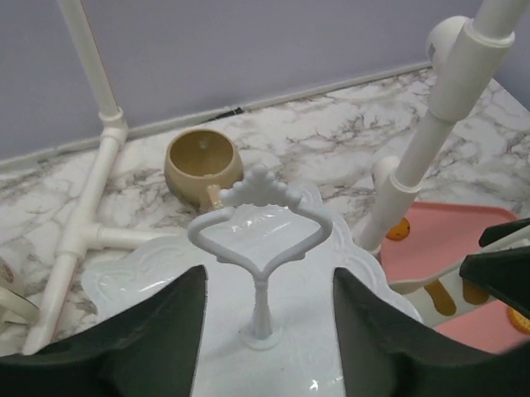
Please tell me the depth of the orange cookie seen at (403, 234) as seen from the camera. [inches]
Answer: It's roughly 21.4 in from the lens.
Before grasping the orange cookie seen at (403, 234), does the gripper need to go left? (yes/no)
Answer: No
